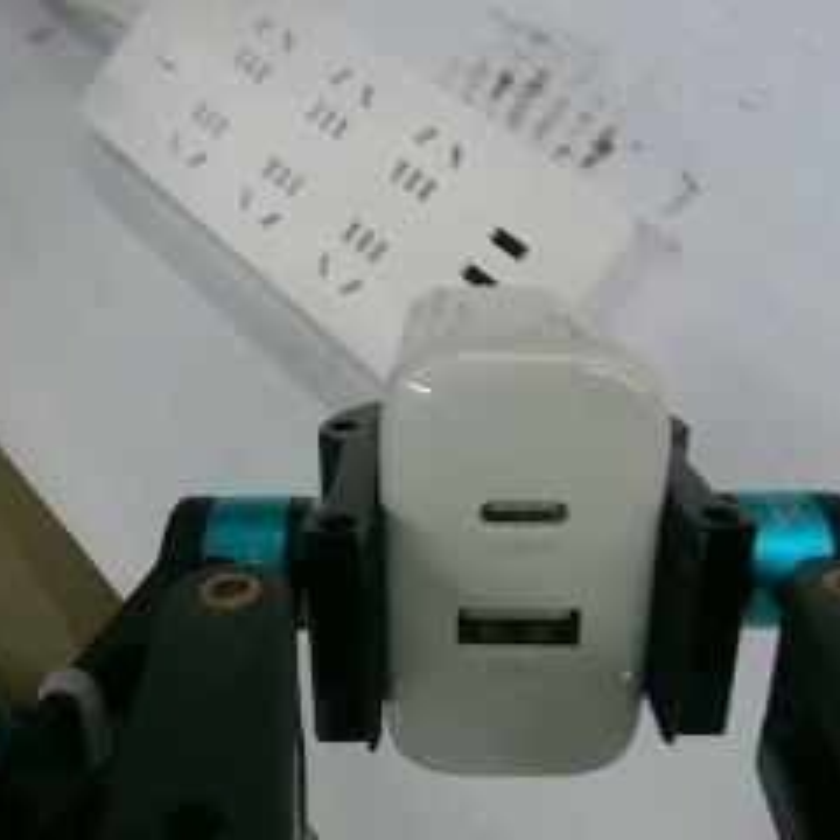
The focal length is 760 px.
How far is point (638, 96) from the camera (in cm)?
25.7
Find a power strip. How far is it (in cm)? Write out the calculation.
Position in the image: (358, 176)
Edge pixels: (281, 290), (418, 79)
Span in the image = sqrt((418 - 281)**2 + (290 - 79)**2) = 252 px
Physical span ~ 8.4 cm
Distance = focal length * physical span / span in the image = 760 * 8.4 / 252 = 25.3 cm
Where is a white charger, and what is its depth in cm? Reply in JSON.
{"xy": [519, 544], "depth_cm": 8.6}
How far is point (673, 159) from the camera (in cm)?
25.0
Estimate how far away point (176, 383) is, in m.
0.297
